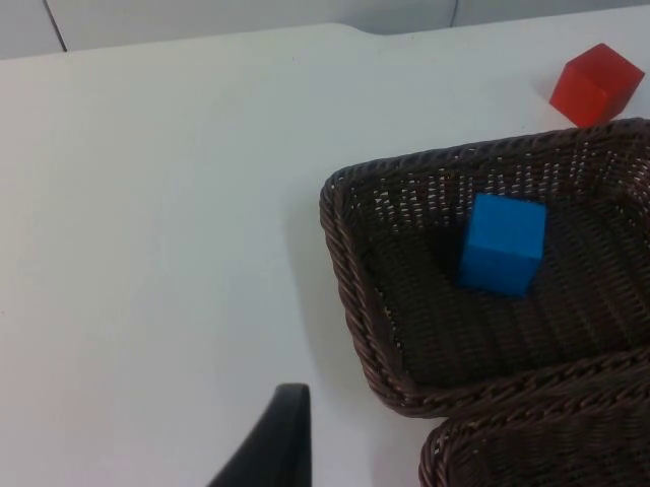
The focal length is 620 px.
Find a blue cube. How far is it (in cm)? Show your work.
Location: (503, 246)
Opposite edges: (495, 292), (512, 199)
Size in pixels = sqrt((512 - 495)^2 + (292 - 199)^2) = 95 px
True size: about 6.9 cm
Distance from the camera = focal length * true size / size in pixels = 620 * 6.9 / 95 = 45.0 cm
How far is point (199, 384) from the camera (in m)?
0.438
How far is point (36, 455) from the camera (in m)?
0.410
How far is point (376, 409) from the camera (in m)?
0.433
